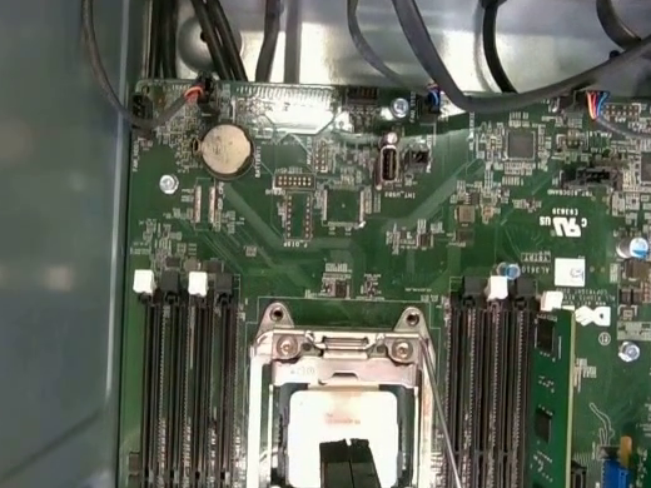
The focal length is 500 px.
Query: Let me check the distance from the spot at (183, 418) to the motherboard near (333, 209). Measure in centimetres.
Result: 10.5
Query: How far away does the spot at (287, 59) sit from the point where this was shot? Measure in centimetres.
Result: 22.4
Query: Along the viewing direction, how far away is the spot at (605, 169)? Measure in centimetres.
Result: 20.2
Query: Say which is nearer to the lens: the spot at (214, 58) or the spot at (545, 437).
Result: spot at (545, 437)
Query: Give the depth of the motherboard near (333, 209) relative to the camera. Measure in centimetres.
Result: 20.6
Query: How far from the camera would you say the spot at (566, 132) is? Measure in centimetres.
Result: 21.3
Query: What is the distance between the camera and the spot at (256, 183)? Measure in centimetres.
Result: 20.6
